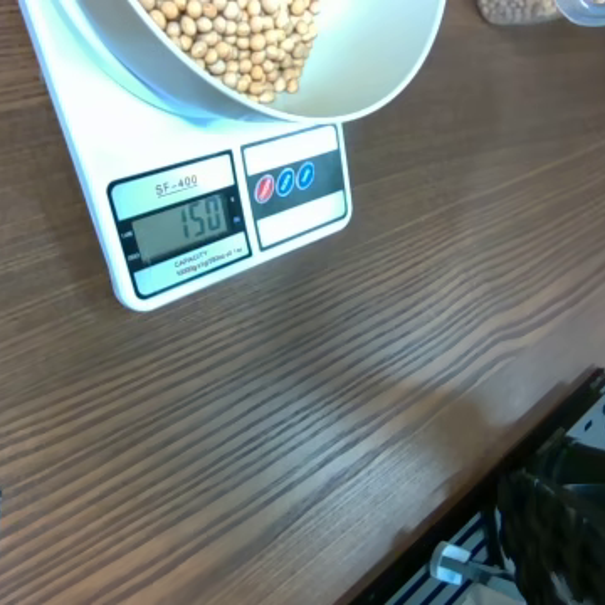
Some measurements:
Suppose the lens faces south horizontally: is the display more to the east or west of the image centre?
east
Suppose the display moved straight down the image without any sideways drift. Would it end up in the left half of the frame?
yes
